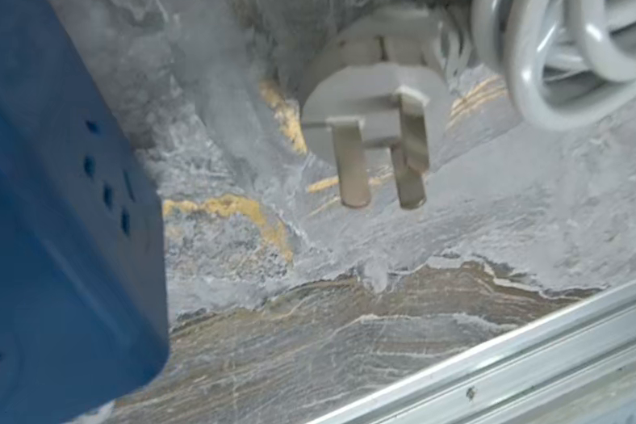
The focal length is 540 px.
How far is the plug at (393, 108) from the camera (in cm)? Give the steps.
Physical span: about 3.2 cm
Edges: (308, 91), (447, 119)
Span in pixels = sqrt((447 - 308)^2 + (119 - 91)^2) = 142 px
Depth = focal length * physical span / span in pixels = 540 * 3.2 / 142 = 12.2 cm
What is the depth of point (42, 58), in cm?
9.4
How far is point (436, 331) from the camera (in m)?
0.211
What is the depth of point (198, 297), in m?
0.165
